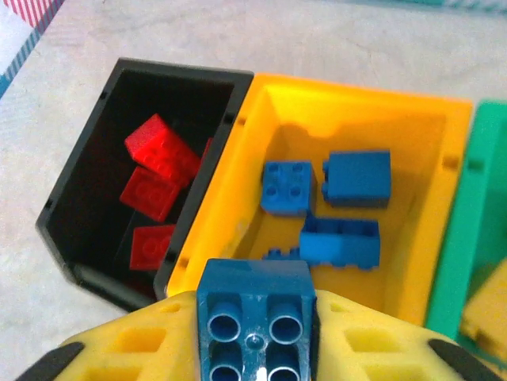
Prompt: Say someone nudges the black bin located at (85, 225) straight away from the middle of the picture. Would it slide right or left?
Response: left

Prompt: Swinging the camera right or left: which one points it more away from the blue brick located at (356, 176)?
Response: left

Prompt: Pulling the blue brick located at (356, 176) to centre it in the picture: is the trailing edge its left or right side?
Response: right

